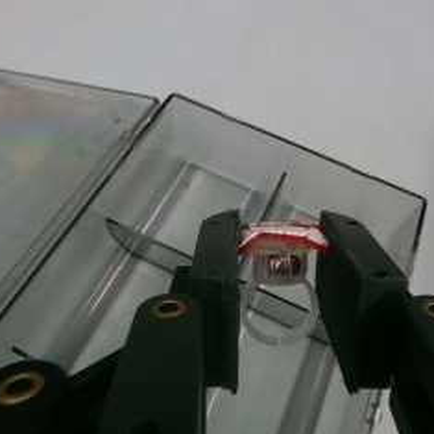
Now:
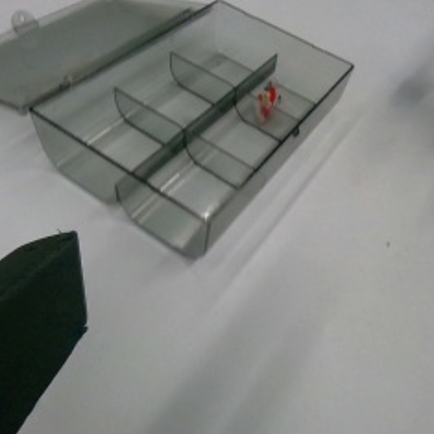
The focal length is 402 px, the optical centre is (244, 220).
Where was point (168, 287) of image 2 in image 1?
out of view
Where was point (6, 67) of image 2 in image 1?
out of view
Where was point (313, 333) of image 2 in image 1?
out of view
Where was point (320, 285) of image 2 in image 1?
out of view
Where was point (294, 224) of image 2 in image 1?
out of view
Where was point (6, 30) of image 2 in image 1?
out of view
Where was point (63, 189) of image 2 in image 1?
out of view
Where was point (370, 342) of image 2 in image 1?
out of view
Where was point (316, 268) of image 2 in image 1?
out of view
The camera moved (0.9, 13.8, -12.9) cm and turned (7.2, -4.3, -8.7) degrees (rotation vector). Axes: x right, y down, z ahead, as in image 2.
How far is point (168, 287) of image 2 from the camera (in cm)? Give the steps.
Same point in image 1: out of view, so can't triangulate
Depth ≈ 22.2 cm
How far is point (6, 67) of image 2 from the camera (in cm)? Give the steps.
Same point in image 1: out of view, so can't triangulate
Depth ≈ 30.1 cm
